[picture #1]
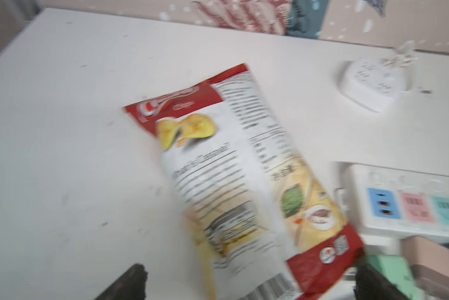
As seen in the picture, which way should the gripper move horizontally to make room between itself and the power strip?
Left
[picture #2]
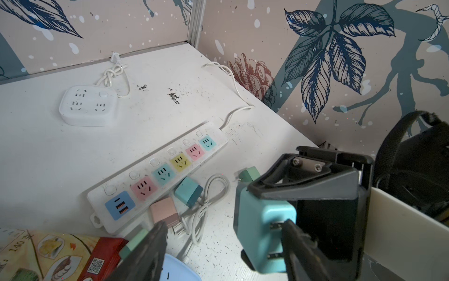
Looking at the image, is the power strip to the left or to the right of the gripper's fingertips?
Left
